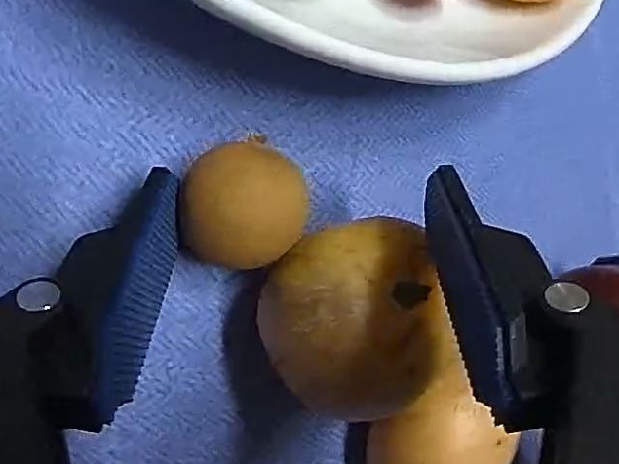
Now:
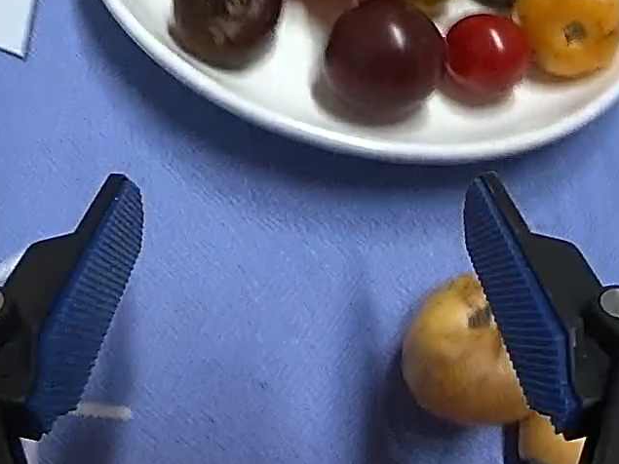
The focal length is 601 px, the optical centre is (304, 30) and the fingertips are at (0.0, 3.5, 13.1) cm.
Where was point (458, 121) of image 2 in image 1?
[371, 11]
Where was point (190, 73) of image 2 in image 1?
out of view
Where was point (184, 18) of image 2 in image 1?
out of view
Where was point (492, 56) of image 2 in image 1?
out of view
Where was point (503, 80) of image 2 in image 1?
out of view
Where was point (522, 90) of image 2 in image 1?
out of view
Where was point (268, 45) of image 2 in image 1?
out of view
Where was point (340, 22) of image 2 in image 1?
out of view
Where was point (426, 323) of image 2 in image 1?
[304, 280]
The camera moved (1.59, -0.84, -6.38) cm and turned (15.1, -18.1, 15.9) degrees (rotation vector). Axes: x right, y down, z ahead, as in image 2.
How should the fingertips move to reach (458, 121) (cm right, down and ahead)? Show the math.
Match in image 1: (371, 11)
Lens distortion: small
With the camera's turn undone = (371, 11) rotated by (-15.1, 18.1, -15.9) degrees = (595, 128)
Parallax in x = 595 - 458 = 137 px
Pixels from centre = 595 - 304 = 291 px
Depth = (focal length * move right - pixels from centre * move ahead) / parallax = (601 * 1.59 - 291 * (-6.38)) / 137 = (955.59 - (-1856.58)) / 137 = 2812.17 / 137 = 20.5 cm
Right of the camera = (x - centre x) * depth / focal length = (458 - 304) * 20.5 / 601 = 5.3 cm
Down from the camera = (y - centre y) * depth / focal length = (121 - 30) * 20.5 / 601 = 3.1 cm
Offset = (right, down, depth) - fingertips = (5.3, 3.1, 20.5) - (0.0, 3.5, 13.1) = (5.3, -0.4, 7.4) cm
Would the fingertips close on that exact spot? no
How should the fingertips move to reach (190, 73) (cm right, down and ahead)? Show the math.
Match in image 1: out of view, so can't triangulate
Depth: about 17.6 cm
Right of the camera = (x - centre x) * depth / focal length = (190 - 304) * 17.6 / 601 = -3.3 cm
Down from the camera = (y - centre y) * depth / focal length = (73 - 30) * 17.6 / 601 = 1.3 cm
Offset = (right, down, depth) - fingertips = (-3.3, 1.3, 17.6) - (0.0, 3.5, 13.1) = (-3.3, -2.2, 4.5) cm
Would the fingertips close on that exact spot? no
